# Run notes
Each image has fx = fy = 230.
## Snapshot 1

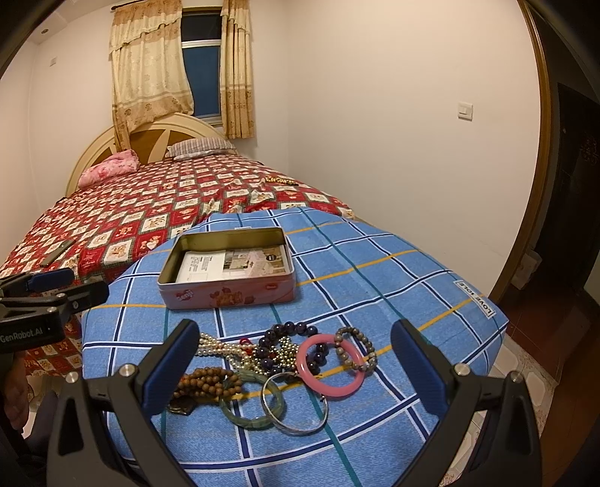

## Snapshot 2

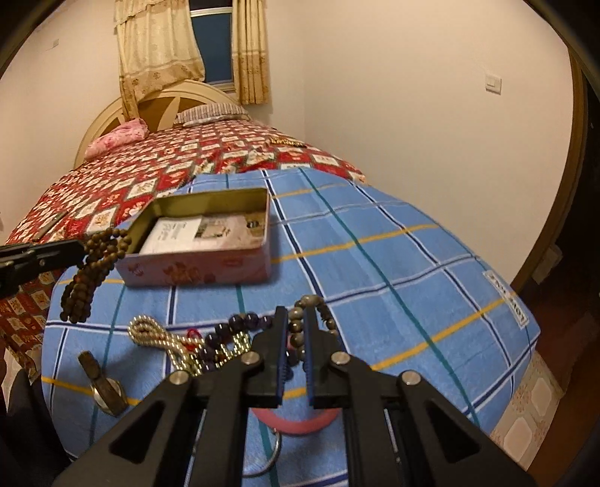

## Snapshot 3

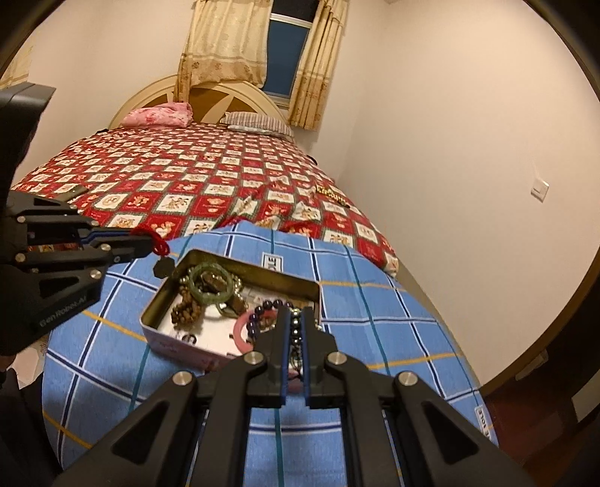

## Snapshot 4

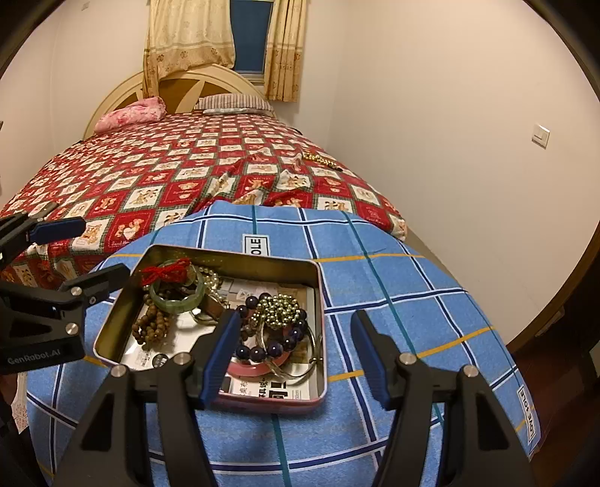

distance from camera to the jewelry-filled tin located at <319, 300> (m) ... 0.22
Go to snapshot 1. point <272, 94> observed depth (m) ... 2.11
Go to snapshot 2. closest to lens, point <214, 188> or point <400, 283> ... point <400, 283>
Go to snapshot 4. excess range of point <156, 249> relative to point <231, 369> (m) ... 0.06
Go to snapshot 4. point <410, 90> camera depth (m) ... 1.07
